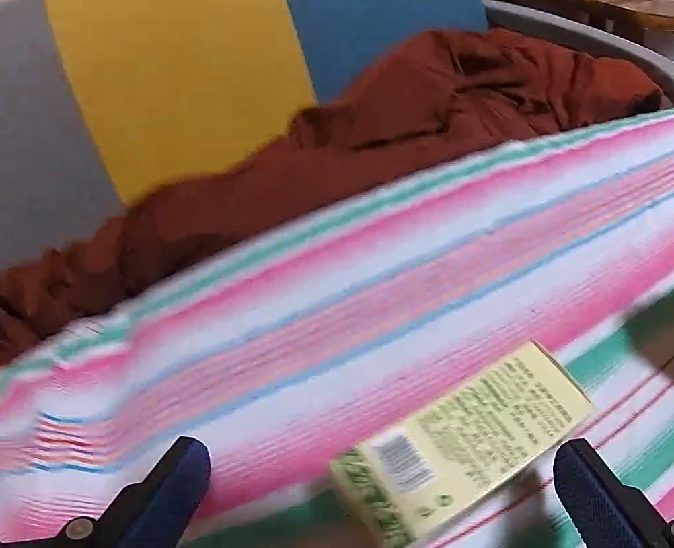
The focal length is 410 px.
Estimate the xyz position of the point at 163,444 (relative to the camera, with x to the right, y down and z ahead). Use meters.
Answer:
(-0.073, 0.067, 0.149)

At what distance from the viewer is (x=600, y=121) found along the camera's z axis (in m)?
0.385

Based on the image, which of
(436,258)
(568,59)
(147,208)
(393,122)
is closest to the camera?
(436,258)

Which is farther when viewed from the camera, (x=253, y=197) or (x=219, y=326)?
(x=253, y=197)

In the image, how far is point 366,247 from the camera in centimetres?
20.2

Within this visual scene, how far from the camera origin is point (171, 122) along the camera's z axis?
0.623 meters

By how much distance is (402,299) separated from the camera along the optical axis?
0.570ft

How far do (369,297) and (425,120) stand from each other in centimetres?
20.9

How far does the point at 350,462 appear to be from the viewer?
98 mm

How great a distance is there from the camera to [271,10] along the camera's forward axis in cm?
57.5

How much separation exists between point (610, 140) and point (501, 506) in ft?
0.832

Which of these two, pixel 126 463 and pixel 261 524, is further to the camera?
pixel 126 463

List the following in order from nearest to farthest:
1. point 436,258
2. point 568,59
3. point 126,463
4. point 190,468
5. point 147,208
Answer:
1. point 190,468
2. point 126,463
3. point 436,258
4. point 147,208
5. point 568,59

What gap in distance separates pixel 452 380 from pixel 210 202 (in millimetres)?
167

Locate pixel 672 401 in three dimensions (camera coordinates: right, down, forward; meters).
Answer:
(0.124, 0.045, 0.110)

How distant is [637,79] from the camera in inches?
14.41

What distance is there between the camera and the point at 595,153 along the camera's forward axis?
0.223m

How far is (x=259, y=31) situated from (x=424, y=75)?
387 millimetres

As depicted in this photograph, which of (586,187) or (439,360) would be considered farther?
(586,187)

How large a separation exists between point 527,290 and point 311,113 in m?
0.313

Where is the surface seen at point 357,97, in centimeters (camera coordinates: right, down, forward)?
(1.6, -16.3, 35.7)

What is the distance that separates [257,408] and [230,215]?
0.394ft

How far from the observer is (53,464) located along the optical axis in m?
0.143
